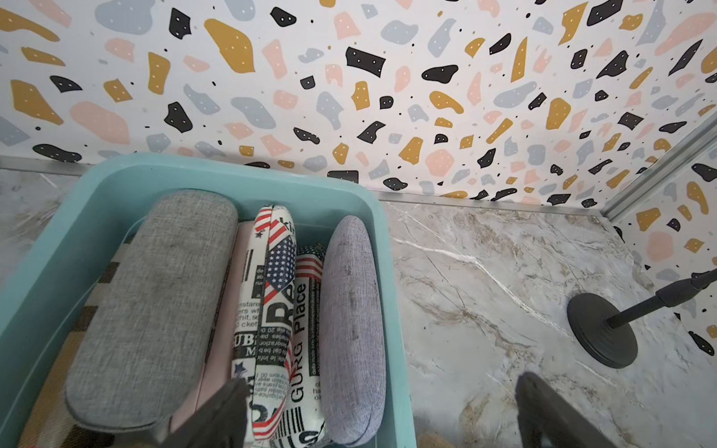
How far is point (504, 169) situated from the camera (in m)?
0.563

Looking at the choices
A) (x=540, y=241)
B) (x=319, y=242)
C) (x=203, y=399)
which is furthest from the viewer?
(x=540, y=241)

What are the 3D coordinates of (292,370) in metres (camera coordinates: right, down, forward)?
(-0.049, 0.104, 0.234)

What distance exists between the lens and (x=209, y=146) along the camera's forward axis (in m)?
0.458

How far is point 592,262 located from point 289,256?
0.606 meters

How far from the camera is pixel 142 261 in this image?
0.206 metres

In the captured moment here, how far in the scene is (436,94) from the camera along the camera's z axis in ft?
1.417

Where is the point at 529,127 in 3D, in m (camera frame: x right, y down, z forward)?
(0.295, -0.155, 0.493)

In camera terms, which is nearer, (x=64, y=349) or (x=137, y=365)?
(x=137, y=365)

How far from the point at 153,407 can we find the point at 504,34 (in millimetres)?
485

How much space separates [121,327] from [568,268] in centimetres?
63.1

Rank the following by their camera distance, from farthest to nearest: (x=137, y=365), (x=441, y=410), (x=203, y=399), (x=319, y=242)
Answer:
1. (x=441, y=410)
2. (x=319, y=242)
3. (x=203, y=399)
4. (x=137, y=365)

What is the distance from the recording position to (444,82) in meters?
0.419

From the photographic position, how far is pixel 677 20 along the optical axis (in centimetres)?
37.6

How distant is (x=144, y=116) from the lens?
0.410 m

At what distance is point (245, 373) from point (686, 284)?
0.521 meters

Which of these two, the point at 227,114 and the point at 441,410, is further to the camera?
the point at 227,114

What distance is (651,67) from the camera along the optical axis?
0.425m

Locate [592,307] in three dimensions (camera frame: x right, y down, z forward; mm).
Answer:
(389, 129, 471)

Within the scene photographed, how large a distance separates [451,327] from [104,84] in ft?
1.704

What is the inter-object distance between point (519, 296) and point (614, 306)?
6.96 inches

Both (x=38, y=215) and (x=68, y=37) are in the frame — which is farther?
(x=38, y=215)

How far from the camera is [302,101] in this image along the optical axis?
1.381ft
